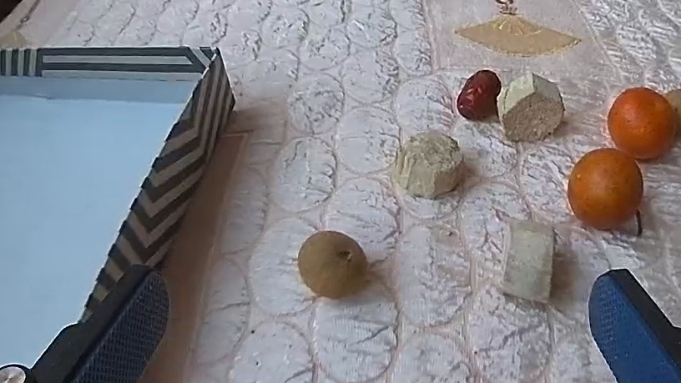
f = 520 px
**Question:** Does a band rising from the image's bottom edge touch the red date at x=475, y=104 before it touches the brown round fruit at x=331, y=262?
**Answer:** No

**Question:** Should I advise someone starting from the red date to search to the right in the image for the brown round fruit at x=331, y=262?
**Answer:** No

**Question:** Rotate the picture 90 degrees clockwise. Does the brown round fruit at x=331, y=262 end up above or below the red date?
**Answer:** Above

